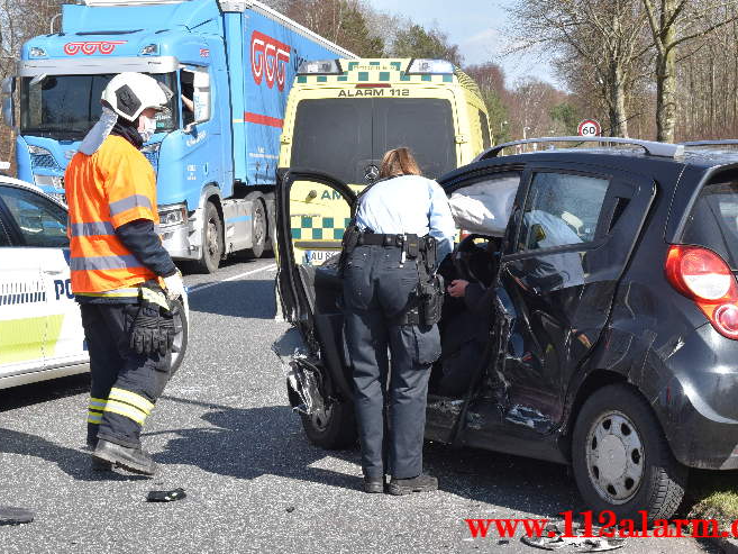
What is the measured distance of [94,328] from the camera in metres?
6.11

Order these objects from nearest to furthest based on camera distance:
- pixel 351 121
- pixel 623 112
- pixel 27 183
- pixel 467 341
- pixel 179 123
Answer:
1. pixel 467 341
2. pixel 27 183
3. pixel 351 121
4. pixel 179 123
5. pixel 623 112

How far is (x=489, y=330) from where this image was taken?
5.41 meters

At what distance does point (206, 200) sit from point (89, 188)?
1099 centimetres

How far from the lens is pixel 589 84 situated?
52957mm

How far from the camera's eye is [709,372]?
440 cm

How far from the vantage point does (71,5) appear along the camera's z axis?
16.5 m

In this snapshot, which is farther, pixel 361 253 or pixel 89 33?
pixel 89 33

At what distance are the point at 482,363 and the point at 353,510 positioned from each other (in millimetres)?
908

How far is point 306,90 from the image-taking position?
444 inches

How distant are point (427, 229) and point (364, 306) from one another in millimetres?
473

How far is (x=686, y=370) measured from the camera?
14.5 feet

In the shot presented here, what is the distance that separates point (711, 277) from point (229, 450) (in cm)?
300

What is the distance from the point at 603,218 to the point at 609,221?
0.05 meters

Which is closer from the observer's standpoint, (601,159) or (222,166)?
(601,159)

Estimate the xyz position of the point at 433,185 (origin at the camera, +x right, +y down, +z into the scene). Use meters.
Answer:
(0.30, -0.43, 5.50)

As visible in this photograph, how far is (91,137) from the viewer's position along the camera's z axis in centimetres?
593

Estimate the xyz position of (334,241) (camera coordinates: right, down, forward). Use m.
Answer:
(-0.32, -0.33, 10.74)

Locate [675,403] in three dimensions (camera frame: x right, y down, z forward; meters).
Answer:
(1.18, 0.49, 4.43)

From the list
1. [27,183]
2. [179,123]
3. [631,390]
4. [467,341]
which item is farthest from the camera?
[179,123]

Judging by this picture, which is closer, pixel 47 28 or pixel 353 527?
pixel 353 527

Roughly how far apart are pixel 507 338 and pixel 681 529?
1130mm

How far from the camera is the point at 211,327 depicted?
38.0 feet
